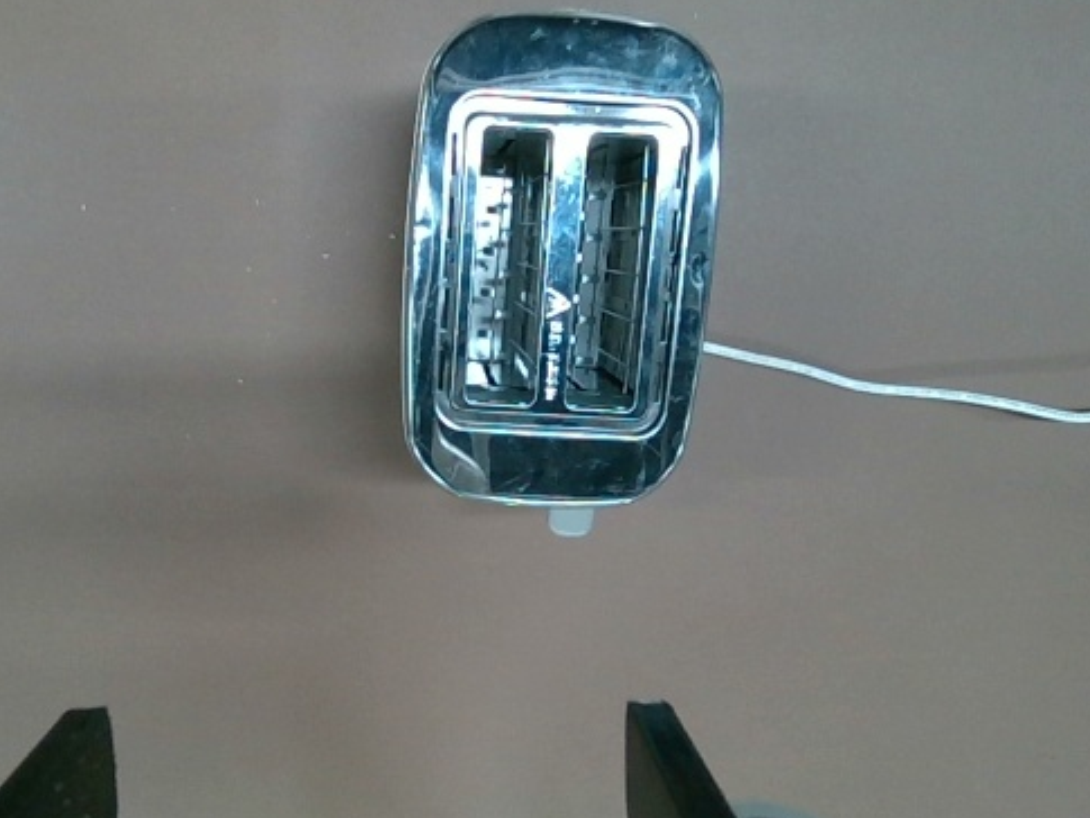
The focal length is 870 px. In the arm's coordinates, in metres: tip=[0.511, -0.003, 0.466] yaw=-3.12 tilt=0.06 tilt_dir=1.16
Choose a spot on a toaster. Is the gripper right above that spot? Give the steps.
Toaster: at (562, 324)
Going straight down, the gripper lands at: (416, 420)
Offset right in the picture ≈ 0.075 m
Offset up in the picture ≈ 0.049 m
Picture right, in the arm's axes = (cos(yaw), sin(yaw)) = (cos(-3.12), sin(-3.12)) = (-1.000, -0.022)
Picture up, in the arm's axes = (-sin(yaw), cos(yaw)) = (0.022, -1.000)
Move = offset right * picture right + offset up * picture up = 0.075 * (-1.000, -0.022) + 0.049 * (0.022, -1.000) = (-0.074, -0.051) m
Target = tip + move = (0.511, -0.003) + (-0.074, -0.051) = (0.437, -0.054) m
Distance to move = sqrt((-0.074)^2 + (-0.051)^2) = 0.090 m
Lined up (within 0.02 m)? 0.090 >= 0.02, so no
